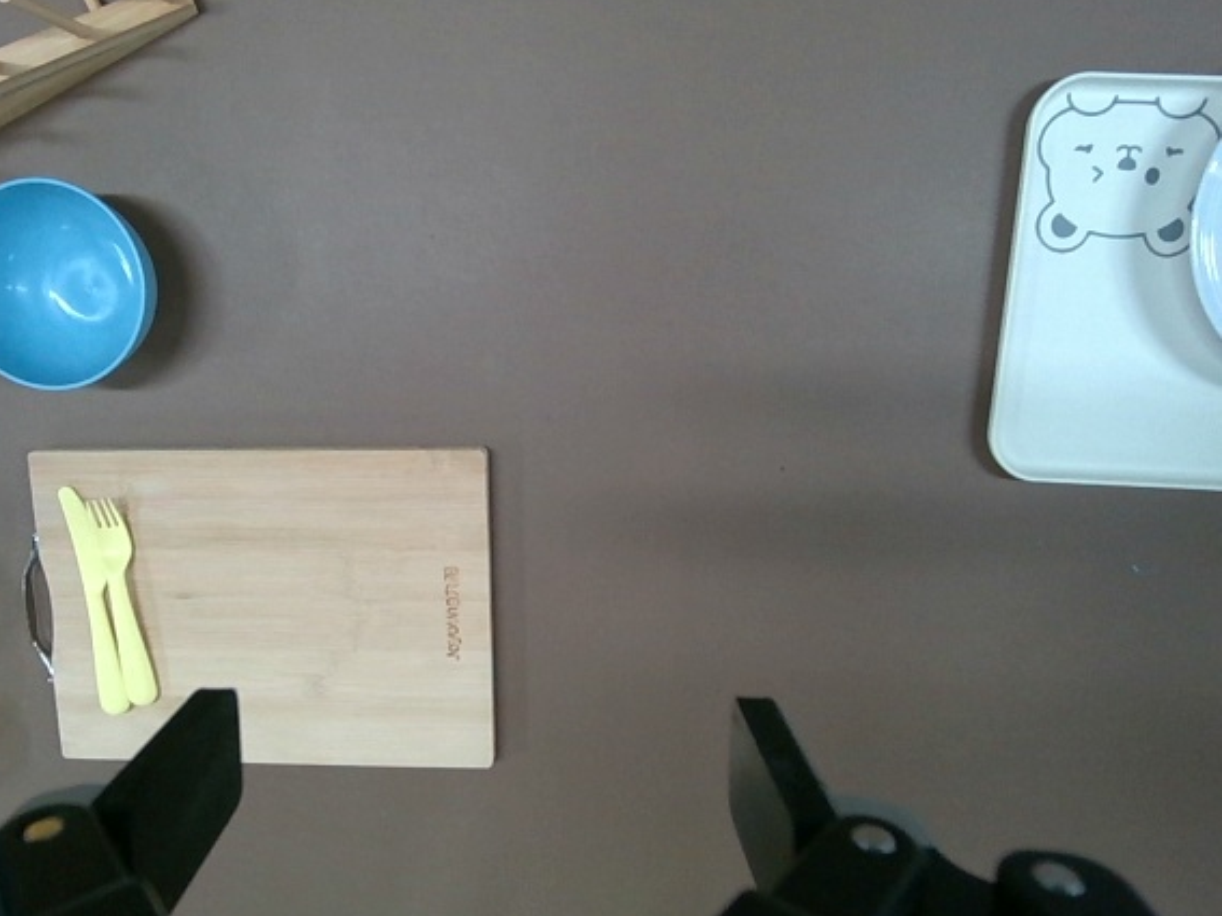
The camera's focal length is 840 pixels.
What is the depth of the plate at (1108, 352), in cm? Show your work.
Actual size ≈ 26.9 cm
Edges: (1105, 74), (1105, 483)
Apparent size = 483 - 74 = 409 px
Depth = focal length · actual size / apparent size = 840 · 26.9 / 409 = 55.2 cm
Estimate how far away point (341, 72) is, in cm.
55.5
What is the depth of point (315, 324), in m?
0.582
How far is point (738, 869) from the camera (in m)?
0.631
